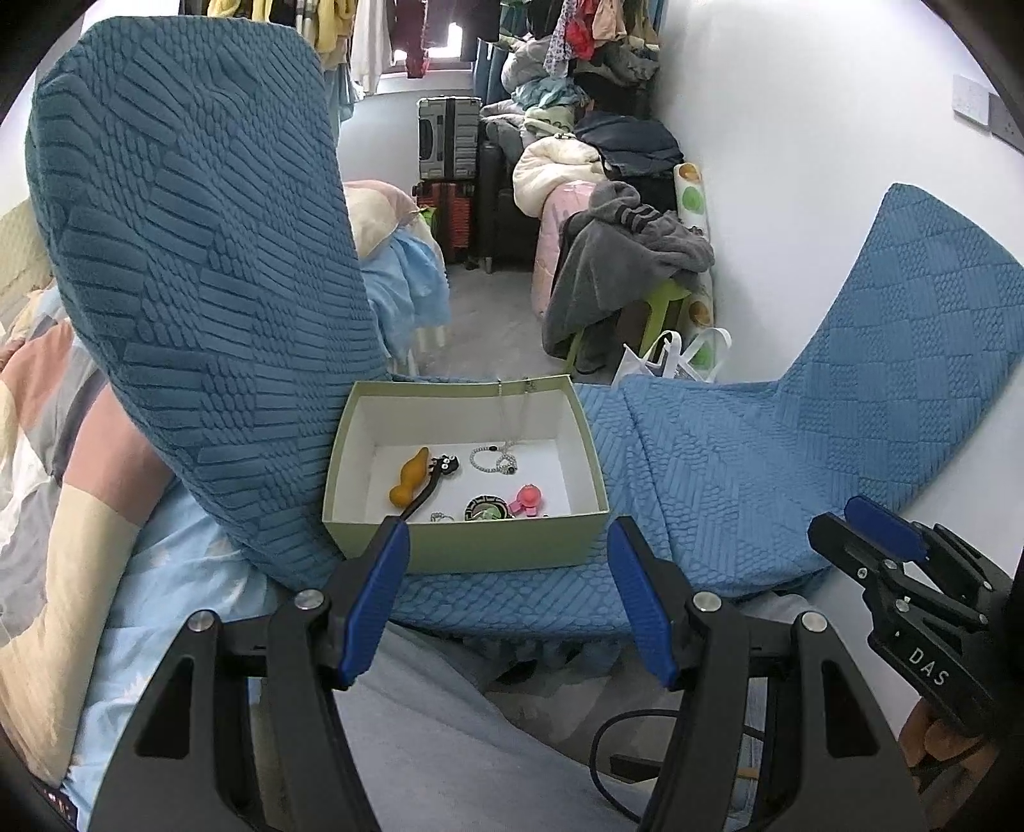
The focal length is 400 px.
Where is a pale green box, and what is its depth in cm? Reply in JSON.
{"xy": [461, 546], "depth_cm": 33.1}
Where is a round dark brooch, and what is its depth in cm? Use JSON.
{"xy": [487, 509], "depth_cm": 42.0}
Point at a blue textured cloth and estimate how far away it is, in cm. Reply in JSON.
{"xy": [736, 461], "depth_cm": 50.8}
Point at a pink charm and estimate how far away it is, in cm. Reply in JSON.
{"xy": [527, 500], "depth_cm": 42.3}
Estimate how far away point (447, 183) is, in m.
1.49
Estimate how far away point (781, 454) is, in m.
0.53
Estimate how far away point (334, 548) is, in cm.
33.1
